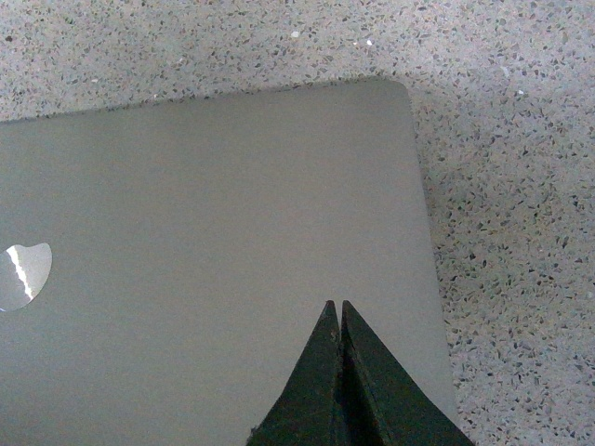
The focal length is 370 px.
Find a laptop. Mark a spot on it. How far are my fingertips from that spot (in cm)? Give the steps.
Where the fingertips would meet: at (326, 310), depth ~ 10.0 cm
Laptop: at (203, 223), depth ~ 18.7 cm
Ahead = object depth - fingertip depth = 18.7 - 10.0 = 8.7 cm
Right of the fingertips ~ -5.6 cm
Down from the fingertips ~ -2.5 cm
Straight-line distance = sqrt(ahead**2 + right**2 + down**2) = sqrt(8.7**2 + (-5.6)**2 + (-2.5)**2) = 10.6 cm
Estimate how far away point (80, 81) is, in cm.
22.1
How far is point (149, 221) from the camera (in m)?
0.193
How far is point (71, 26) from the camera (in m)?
0.226
